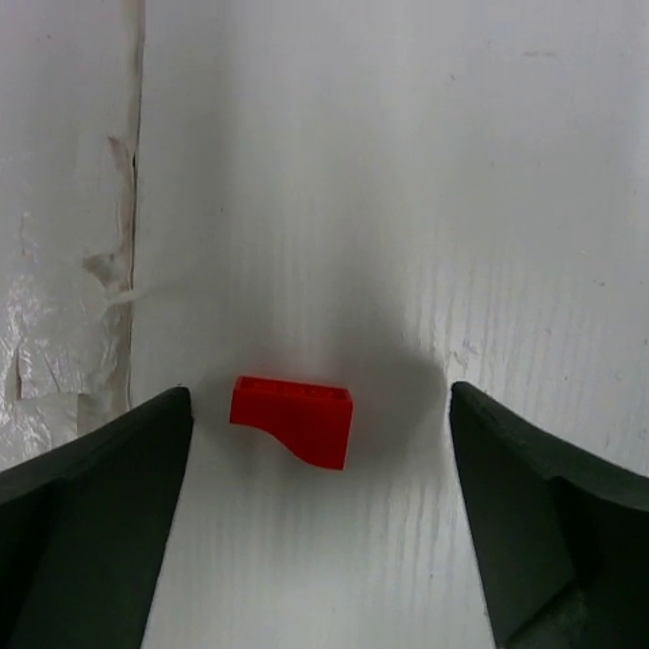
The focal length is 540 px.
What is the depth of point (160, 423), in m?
0.123
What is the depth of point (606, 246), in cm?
15.8
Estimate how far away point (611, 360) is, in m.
0.163
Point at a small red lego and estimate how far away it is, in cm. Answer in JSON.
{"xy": [307, 415], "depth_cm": 14.2}
